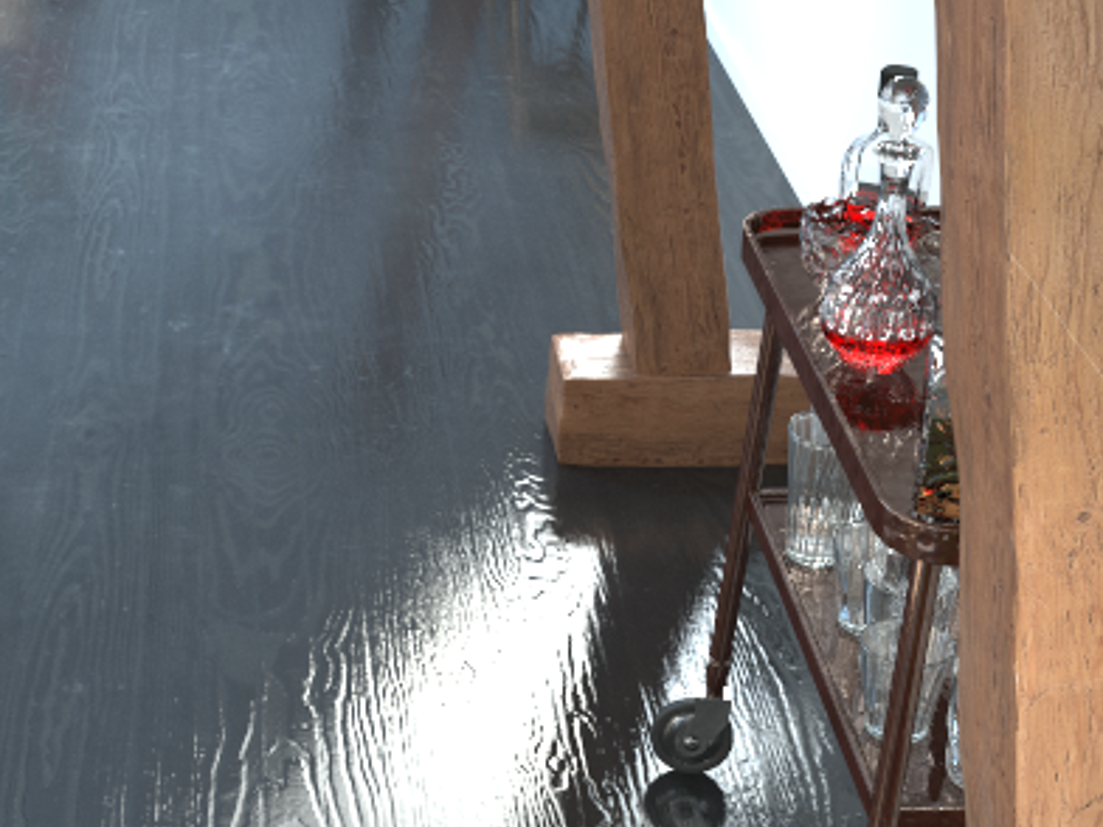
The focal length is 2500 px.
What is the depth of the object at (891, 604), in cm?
249.9
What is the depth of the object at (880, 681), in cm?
241.8
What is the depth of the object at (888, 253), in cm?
238.8
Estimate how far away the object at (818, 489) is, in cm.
271.5
